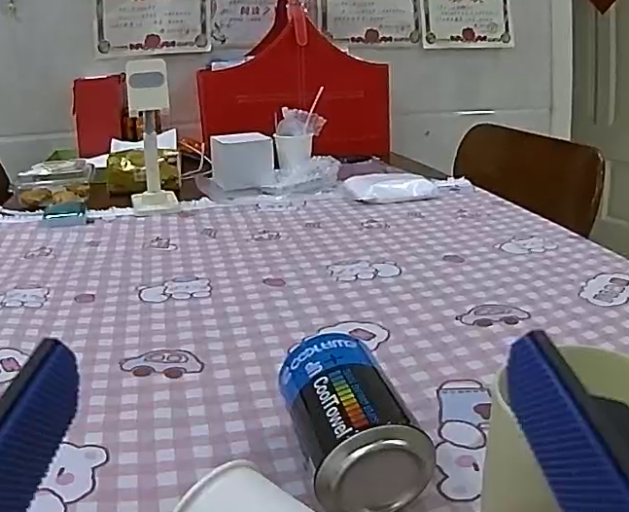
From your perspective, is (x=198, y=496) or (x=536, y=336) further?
(x=198, y=496)

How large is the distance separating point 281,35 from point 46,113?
602 millimetres

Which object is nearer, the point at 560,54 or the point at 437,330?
the point at 437,330

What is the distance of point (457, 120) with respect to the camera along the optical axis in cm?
157.6

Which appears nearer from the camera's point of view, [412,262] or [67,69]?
[412,262]

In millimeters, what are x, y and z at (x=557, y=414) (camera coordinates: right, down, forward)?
(42, 28, 96)

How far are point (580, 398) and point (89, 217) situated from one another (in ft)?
2.873

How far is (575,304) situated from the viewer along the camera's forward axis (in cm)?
55.5

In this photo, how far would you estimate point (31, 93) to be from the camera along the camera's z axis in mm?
1281

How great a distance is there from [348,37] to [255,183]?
0.603m

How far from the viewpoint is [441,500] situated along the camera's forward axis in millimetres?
321

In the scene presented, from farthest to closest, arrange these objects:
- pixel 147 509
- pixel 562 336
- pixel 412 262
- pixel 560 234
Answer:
1. pixel 560 234
2. pixel 412 262
3. pixel 562 336
4. pixel 147 509

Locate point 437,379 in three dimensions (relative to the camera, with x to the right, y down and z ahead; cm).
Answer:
(9.4, 9.6, 44.9)

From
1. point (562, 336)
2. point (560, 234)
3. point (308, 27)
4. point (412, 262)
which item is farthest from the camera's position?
point (308, 27)

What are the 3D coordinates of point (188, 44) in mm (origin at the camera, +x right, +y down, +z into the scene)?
(-301, -499, 1342)

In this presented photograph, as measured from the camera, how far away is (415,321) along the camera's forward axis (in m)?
0.542

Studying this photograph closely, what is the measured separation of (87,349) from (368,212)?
505 millimetres

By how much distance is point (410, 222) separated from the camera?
836 millimetres

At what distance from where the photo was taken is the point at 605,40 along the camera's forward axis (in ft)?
7.202

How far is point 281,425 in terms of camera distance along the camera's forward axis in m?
0.399

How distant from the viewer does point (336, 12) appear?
1404mm

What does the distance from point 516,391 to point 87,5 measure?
1.412m

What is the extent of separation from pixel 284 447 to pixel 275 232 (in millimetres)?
456
